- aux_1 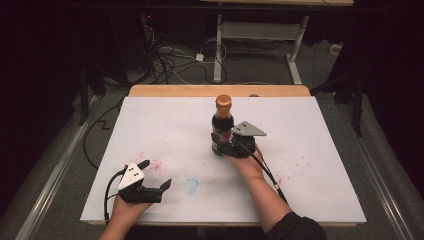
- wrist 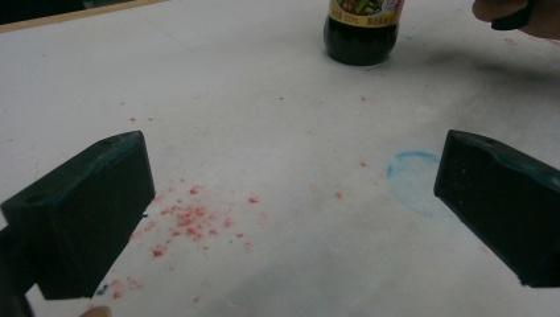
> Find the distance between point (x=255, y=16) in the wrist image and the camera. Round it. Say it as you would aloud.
Thirty-five centimetres
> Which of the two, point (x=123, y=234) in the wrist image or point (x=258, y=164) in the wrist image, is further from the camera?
Point (x=258, y=164) in the wrist image
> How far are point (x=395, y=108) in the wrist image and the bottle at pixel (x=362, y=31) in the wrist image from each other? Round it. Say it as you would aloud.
Seven centimetres
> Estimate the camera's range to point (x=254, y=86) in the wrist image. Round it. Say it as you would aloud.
Twenty-three centimetres
